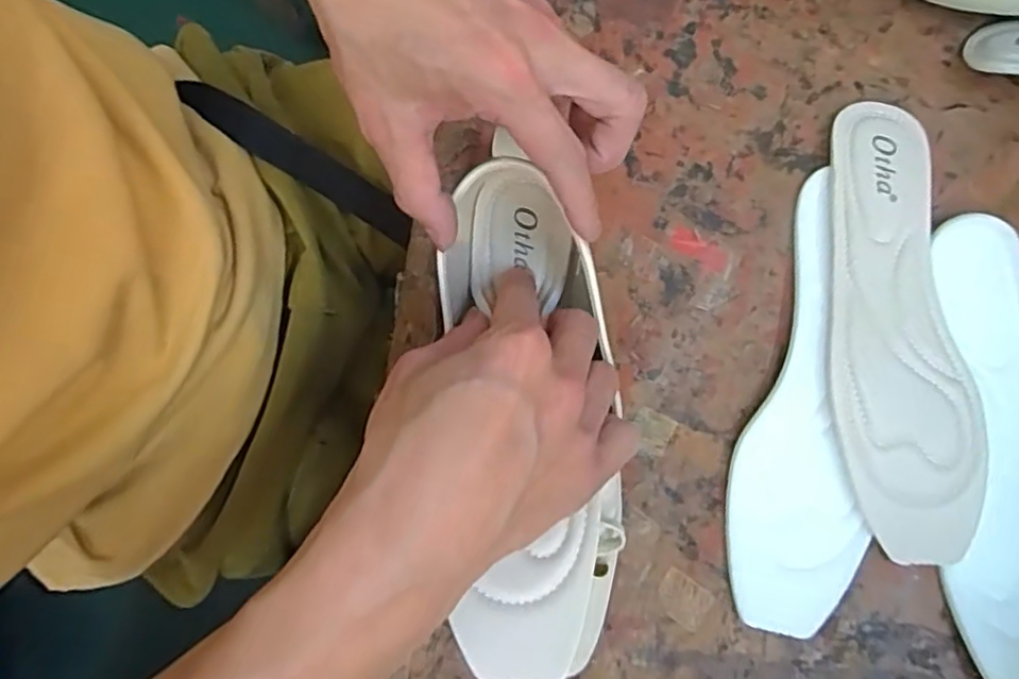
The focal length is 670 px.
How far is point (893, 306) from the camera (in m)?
0.352
